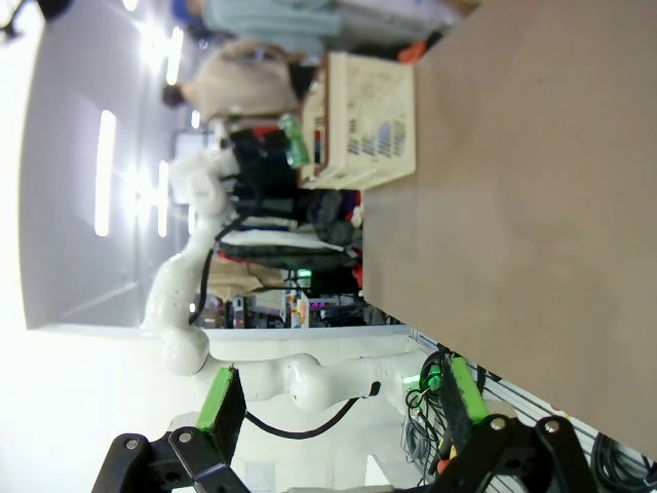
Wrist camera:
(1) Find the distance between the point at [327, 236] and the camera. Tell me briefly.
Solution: Roughly 1.77 meters from the viewpoint.
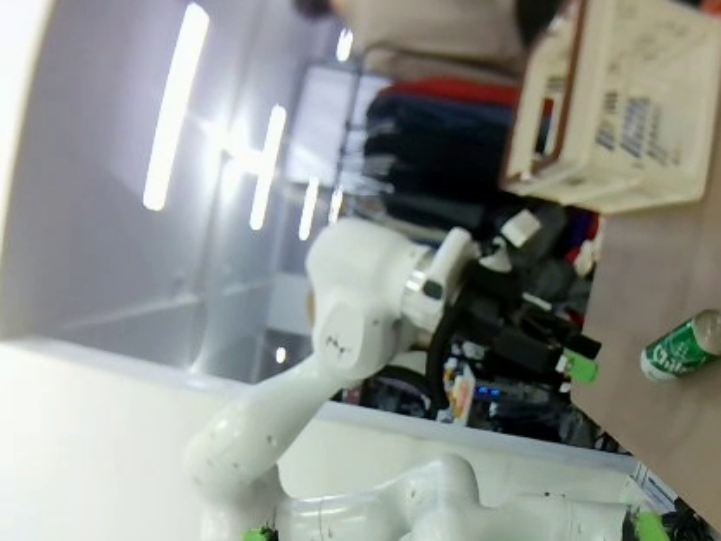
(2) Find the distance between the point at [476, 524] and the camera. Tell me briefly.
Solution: Roughly 0.80 meters from the viewpoint.
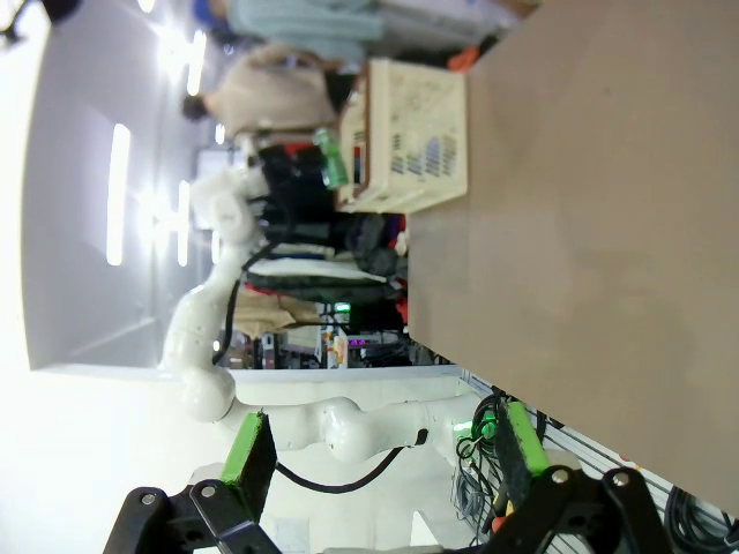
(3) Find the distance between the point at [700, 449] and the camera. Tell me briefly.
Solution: Roughly 0.28 meters from the viewpoint.
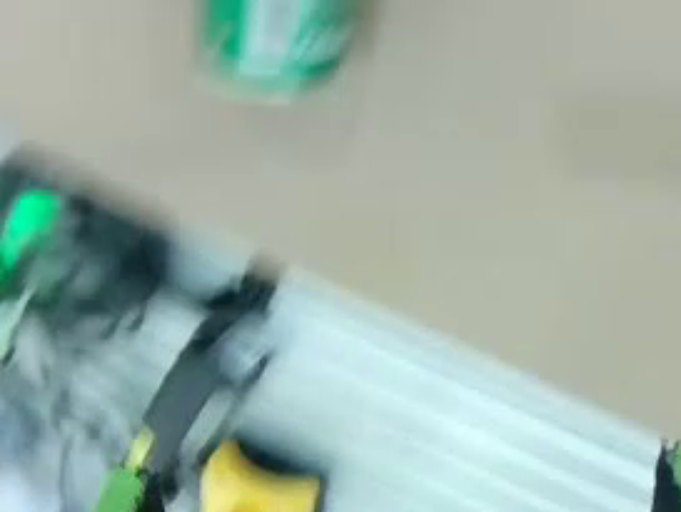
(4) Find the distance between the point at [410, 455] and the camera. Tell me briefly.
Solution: Roughly 0.63 meters from the viewpoint.
